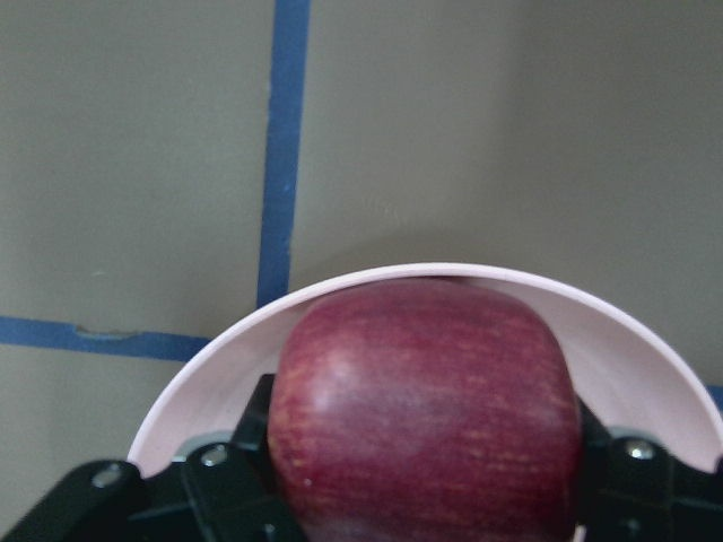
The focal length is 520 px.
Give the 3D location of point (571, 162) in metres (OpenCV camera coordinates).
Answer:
(0.062, -0.033, 0.159)

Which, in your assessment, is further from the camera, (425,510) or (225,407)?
(225,407)

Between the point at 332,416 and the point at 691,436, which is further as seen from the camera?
the point at 691,436

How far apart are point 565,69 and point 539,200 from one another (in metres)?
0.038

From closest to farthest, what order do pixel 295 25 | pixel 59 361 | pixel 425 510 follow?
pixel 425 510, pixel 295 25, pixel 59 361

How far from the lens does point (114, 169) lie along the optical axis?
0.517 feet

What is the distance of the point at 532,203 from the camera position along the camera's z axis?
0.161 metres

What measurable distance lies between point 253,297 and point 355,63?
77 mm

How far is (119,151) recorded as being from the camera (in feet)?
0.513

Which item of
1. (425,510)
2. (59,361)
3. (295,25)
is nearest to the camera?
(425,510)

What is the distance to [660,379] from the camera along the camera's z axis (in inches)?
6.23

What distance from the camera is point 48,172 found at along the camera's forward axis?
157 millimetres

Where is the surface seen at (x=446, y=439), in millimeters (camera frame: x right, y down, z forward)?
(17, 35, 109)

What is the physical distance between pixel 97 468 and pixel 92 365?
7.6cm

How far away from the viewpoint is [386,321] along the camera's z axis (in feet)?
0.402

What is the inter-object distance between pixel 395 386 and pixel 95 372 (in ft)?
0.371

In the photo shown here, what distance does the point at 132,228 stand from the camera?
16.2 centimetres

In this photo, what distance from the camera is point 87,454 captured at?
176 millimetres

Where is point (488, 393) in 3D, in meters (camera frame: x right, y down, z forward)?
(0.026, 0.027, 0.113)

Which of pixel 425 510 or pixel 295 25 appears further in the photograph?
pixel 295 25

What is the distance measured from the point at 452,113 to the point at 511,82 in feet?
0.062

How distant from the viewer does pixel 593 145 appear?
15.8cm

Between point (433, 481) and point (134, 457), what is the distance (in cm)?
9.0
